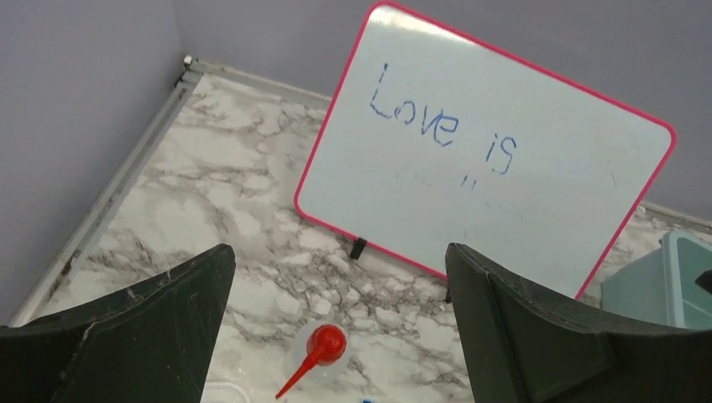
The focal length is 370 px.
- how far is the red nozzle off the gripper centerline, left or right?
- 0.8in to the left
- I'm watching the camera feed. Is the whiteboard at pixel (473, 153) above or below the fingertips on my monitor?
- Above
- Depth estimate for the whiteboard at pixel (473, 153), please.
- 18.6in
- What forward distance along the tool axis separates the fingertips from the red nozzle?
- 1.3in
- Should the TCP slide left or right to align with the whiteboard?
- Right
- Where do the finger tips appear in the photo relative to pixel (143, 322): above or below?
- Above
